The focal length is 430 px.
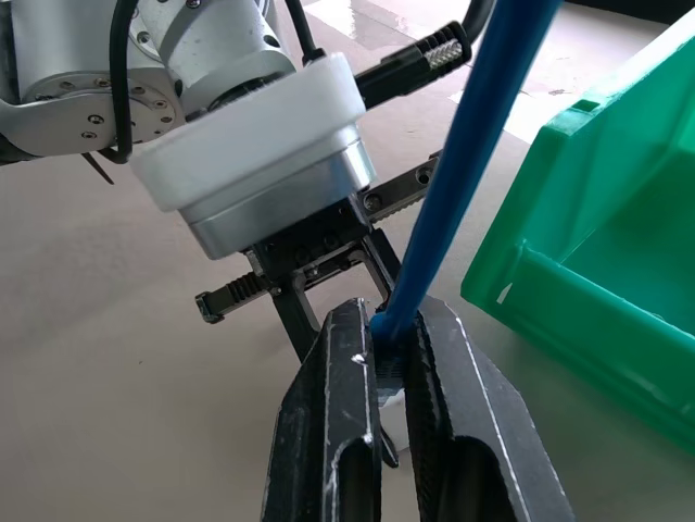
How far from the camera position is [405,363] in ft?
0.267

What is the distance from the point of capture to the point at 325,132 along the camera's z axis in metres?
0.090

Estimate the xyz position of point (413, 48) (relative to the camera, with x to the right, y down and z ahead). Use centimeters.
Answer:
(1.9, -5.9, 11.7)

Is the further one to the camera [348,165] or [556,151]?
[556,151]

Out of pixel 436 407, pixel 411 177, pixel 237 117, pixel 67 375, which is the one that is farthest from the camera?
pixel 67 375

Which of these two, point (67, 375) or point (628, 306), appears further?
point (67, 375)

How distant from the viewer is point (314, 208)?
100mm

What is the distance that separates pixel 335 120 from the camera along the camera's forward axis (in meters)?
0.089

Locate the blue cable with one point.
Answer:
(457,185)

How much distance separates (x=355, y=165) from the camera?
98 mm

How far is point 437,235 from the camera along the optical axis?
60 millimetres

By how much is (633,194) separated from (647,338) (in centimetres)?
11.6

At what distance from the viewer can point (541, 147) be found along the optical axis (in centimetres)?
13.4

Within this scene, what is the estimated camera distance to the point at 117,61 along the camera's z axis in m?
0.148

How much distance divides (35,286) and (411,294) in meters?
0.260

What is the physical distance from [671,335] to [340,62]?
0.117 meters

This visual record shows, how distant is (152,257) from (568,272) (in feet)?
0.700

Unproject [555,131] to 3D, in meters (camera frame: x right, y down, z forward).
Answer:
(0.066, -0.040, 0.131)
